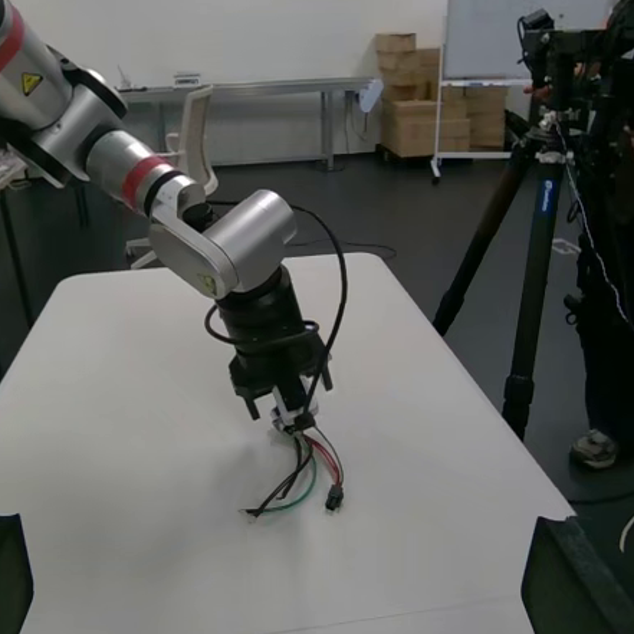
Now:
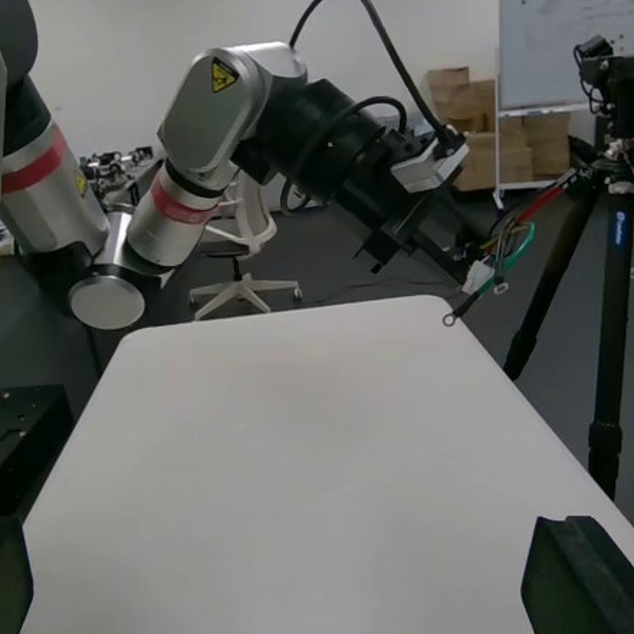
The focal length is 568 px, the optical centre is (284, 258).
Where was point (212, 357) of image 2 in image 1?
[151, 304]
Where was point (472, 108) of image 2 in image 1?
[416, 75]
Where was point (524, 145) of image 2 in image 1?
[463, 116]
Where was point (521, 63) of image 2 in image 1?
[466, 34]
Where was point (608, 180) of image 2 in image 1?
[540, 150]
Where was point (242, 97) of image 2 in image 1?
moved
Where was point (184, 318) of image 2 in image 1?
[119, 267]
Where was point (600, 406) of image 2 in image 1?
[517, 360]
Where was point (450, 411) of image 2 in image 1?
[382, 361]
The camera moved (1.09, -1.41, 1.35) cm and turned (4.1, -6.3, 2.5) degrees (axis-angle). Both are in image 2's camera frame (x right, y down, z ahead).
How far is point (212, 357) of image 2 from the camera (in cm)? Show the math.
Same point in image 1: (151, 304)
Lens distortion: small
With the camera's turn undone = (151, 304) rotated by (-4.1, 6.3, -2.5) degrees = (218, 348)
Disparity in y = 348 - 357 = -9 px, too small to triangulate
Depth by eye ≈ 113.4 cm
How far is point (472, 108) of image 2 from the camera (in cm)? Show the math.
Same point in image 1: (416, 75)
Lens distortion: small
With the camera's turn undone = (416, 75) rotated by (-4.1, 6.3, -2.5) degrees = (473, 107)
Disparity in x = 473 - 472 = 1 px, too small to triangulate
Depth by eye ≈ 472.1 cm
